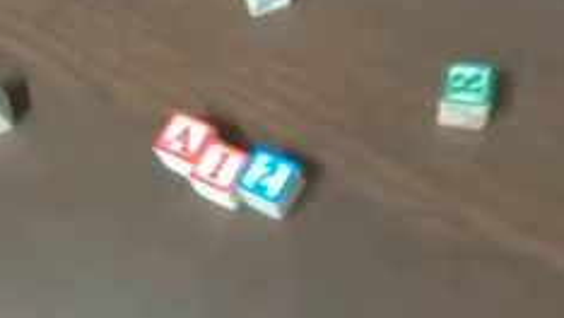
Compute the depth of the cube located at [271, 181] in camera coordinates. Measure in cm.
approx. 48.0 cm
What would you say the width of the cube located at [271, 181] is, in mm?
approx. 36 mm
